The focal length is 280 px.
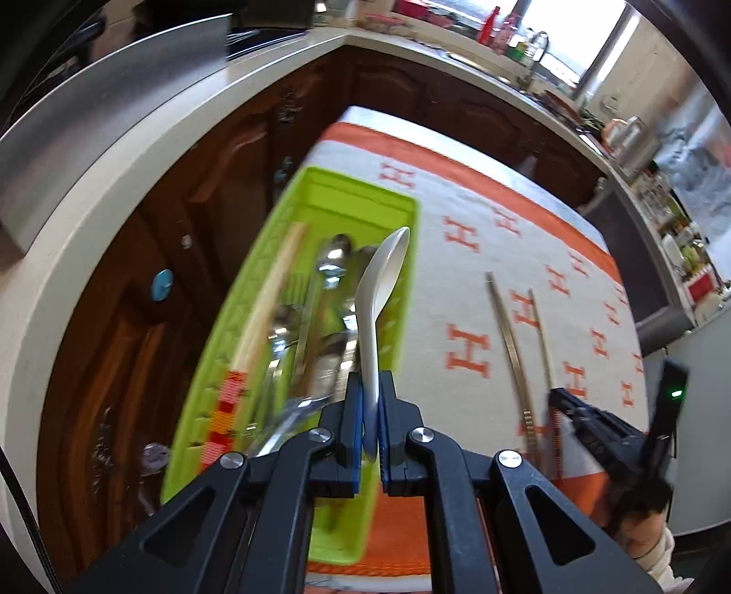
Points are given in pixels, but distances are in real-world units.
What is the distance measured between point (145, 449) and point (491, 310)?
1.518 feet

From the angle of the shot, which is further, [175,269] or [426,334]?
[175,269]

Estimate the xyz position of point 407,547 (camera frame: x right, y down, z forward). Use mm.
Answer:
(33, 182, 156)

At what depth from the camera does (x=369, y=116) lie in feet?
1.386

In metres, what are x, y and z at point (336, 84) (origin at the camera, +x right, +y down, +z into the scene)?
(-0.087, -0.740, 0.701)

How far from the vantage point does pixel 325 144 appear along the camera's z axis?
34.1 cm

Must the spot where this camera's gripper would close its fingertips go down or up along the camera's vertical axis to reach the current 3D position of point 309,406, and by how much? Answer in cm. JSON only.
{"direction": "down", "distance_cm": 2.9}

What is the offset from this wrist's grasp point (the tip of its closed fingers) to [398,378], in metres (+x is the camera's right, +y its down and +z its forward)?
(0.028, 0.020, 0.089)

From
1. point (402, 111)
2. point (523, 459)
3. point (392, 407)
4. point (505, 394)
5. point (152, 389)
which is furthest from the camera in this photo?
point (402, 111)

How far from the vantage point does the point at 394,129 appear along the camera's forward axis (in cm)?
41.5

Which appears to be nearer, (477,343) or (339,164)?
(477,343)

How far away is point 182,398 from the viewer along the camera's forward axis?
376mm

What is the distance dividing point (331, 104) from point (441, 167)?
0.659 meters

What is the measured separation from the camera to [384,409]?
0.310 ft

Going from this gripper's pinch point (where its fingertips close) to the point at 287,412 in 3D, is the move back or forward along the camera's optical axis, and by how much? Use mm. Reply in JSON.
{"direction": "forward", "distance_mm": 42}

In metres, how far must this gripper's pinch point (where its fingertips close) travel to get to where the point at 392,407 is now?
0.038

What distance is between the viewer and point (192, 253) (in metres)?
0.326

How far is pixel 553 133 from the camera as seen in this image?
0.677 metres

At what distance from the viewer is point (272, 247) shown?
0.213 metres

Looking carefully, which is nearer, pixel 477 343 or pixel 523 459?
pixel 523 459

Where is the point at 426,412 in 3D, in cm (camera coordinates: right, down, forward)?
(5.0, 8.3, 21.2)

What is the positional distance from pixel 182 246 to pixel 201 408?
24.0 cm

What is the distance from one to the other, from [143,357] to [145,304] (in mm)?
68

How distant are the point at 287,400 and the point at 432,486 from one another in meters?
0.144

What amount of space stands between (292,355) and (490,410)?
18.0 cm

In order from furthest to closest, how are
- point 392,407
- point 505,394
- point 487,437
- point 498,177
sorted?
point 498,177
point 505,394
point 487,437
point 392,407

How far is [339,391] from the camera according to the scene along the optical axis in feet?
0.602
